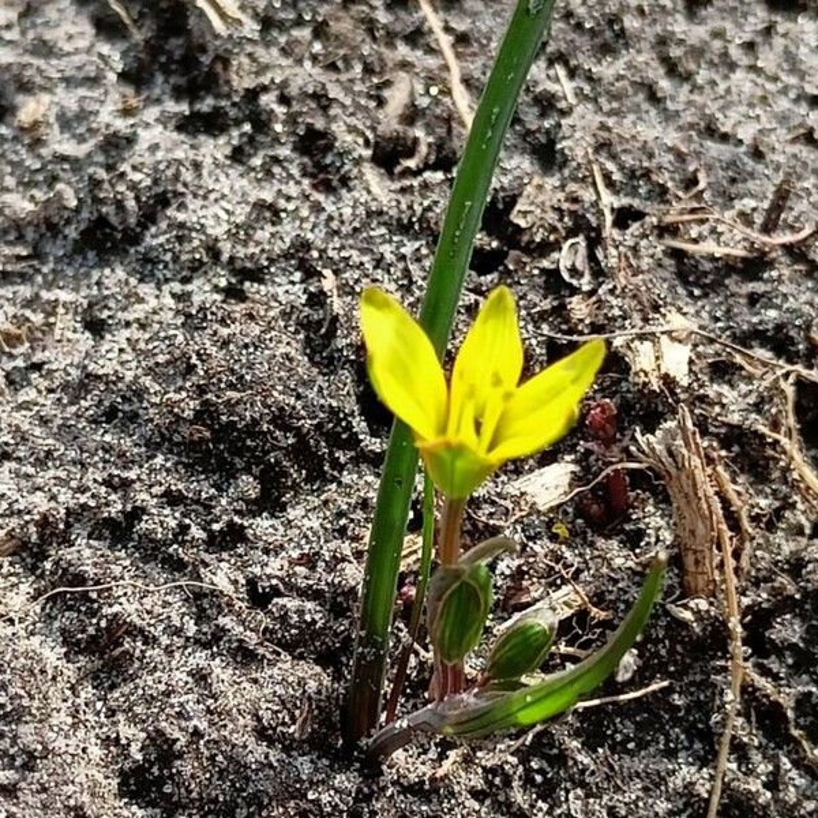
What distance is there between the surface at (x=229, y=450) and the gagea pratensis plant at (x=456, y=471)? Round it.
7 centimeters

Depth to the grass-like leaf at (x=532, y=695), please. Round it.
Its depth is about 18 centimeters.

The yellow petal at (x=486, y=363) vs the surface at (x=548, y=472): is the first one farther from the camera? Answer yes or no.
no

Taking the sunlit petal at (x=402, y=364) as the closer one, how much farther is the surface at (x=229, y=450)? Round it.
By about 6 centimeters.

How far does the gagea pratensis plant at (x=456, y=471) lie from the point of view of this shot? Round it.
Its depth is about 18 centimeters.

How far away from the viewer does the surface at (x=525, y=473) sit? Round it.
The surface at (x=525, y=473) sits about 24 centimeters away.

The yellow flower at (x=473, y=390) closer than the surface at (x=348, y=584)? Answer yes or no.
yes

